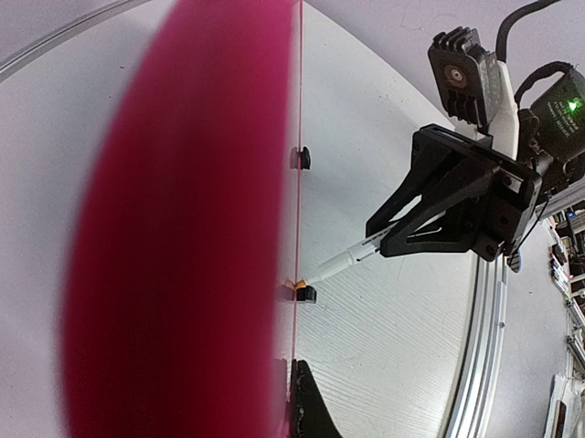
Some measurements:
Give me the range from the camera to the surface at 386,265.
It's roughly 373mm from the lens.
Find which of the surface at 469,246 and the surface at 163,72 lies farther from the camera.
The surface at 163,72 is further.
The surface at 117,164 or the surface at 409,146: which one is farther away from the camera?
The surface at 409,146 is the farther one.
